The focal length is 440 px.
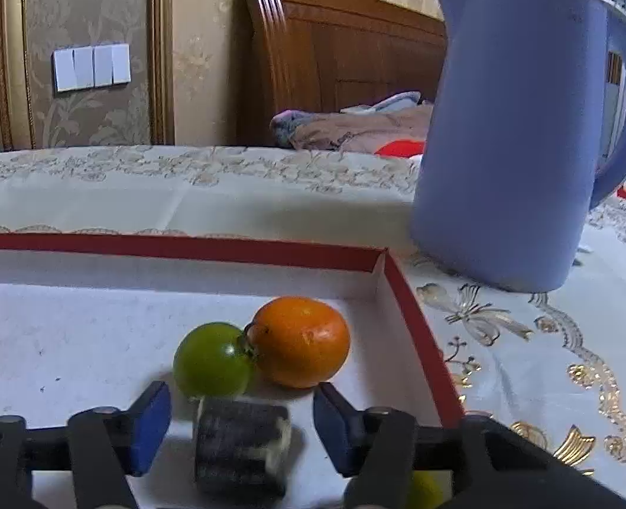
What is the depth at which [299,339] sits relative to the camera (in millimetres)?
176

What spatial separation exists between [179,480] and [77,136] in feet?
2.920

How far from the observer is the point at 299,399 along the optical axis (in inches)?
7.27

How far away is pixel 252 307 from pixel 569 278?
0.268 metres

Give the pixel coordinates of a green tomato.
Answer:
[212,361]

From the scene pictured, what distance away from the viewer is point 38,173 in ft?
1.382

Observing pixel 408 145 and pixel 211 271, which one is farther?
pixel 408 145

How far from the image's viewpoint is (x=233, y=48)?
1086 mm

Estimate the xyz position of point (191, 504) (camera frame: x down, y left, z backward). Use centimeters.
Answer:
(8.2, 3.8, -12.4)

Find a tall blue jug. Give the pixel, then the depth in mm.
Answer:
[520, 133], 269 mm

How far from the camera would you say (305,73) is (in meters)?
1.151

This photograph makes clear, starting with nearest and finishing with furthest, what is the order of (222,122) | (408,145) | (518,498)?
1. (518,498)
2. (408,145)
3. (222,122)

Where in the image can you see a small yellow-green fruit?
(424,493)

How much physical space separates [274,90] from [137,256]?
36.64 inches

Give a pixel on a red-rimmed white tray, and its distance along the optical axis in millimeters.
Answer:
[148,246], 235 millimeters

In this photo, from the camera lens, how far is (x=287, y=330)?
7.00 inches

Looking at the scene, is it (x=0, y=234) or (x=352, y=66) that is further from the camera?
(x=352, y=66)

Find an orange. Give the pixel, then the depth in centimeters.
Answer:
(300, 343), 17.5 centimeters

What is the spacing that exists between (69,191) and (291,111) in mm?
806

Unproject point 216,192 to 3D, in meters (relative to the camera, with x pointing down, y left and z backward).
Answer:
(-0.058, 0.088, -0.397)

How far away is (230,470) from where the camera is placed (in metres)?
0.113

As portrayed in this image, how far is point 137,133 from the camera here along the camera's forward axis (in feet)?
3.071
